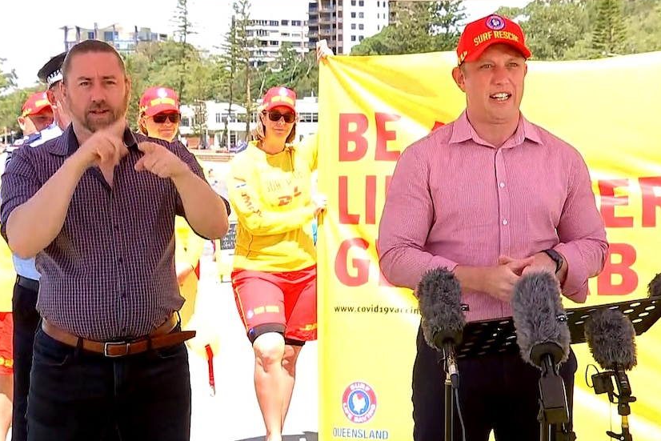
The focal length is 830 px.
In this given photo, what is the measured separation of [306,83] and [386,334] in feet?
46.4

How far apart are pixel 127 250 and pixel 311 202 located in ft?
6.15

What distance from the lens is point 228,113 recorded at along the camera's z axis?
19851 mm

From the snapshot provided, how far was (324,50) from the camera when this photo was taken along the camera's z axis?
4210 mm

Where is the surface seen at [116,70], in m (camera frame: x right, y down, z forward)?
(-0.66, -0.47, 2.59)

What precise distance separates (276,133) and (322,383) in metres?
1.52

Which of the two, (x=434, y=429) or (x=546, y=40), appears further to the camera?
(x=546, y=40)

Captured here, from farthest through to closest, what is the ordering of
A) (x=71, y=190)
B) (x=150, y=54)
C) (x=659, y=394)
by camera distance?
(x=150, y=54) → (x=659, y=394) → (x=71, y=190)

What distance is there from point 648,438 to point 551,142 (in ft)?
6.91

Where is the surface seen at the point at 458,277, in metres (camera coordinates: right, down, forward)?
(0.37, 0.16, 2.41)

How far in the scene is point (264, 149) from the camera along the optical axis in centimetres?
495

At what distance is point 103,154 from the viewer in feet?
7.67

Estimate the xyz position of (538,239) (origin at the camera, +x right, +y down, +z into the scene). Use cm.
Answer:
(64, 6, 256)

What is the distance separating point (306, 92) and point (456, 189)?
49.0 feet

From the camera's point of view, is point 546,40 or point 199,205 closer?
point 199,205

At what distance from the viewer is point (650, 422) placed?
408cm

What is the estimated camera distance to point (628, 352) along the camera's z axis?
1.96 meters

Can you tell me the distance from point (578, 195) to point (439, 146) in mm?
467

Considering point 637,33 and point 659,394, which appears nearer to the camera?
point 659,394

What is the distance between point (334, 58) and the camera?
165 inches

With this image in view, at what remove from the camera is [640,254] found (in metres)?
4.05

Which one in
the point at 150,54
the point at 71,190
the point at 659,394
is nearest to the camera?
the point at 71,190

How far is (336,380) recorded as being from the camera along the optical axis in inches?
169
